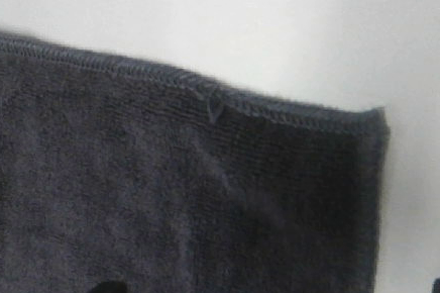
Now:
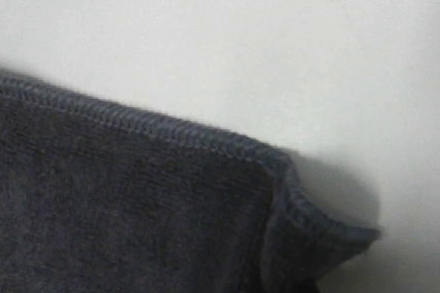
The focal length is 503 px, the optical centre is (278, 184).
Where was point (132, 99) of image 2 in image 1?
[100, 46]
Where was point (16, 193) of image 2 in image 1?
[33, 134]
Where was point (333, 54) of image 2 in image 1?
out of view
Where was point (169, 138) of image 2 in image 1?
[125, 75]
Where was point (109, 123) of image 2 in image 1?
[84, 67]
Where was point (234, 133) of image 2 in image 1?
[174, 66]
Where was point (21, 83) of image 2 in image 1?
[25, 42]
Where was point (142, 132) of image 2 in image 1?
[107, 72]
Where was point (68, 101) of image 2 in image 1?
[56, 53]
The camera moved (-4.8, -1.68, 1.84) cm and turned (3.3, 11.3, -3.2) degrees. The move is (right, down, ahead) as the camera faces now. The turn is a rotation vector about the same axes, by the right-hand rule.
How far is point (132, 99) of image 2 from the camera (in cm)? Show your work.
In image 1: (100, 46)
Lens distortion: small
Without the rotation = (100, 46) rotated by (-3.3, -11.3, 3.2) degrees = (-10, 52)
Disparity in x = -10 - 132 = -142 px
Pixels from centre = -10 - 278 = -288 px
Depth = (focal length * move right - pixels from centre * move ahead) / disparity = (503 * (-4.8) - (-288) * 1.84) / (-142) = (-2414.4 - (-529.92)) / (-142) = -1884.48 / (-142) = 13.3 cm
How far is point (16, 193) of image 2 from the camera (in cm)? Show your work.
In image 1: (33, 134)
Lens distortion: small
Without the rotation = (33, 134) rotated by (-3.3, -11.3, 3.2) degrees = (-100, 140)
Disparity in x = -100 - 16 = -116 px
Pixels from centre = -100 - 278 = -378 px
Depth = (focal length * move right - pixels from centre * move ahead) / disparity = (503 * (-4.8) - (-378) * 1.84) / (-116) = (-2414.4 - (-695.52)) / (-116) = -1718.88 / (-116) = 14.8 cm
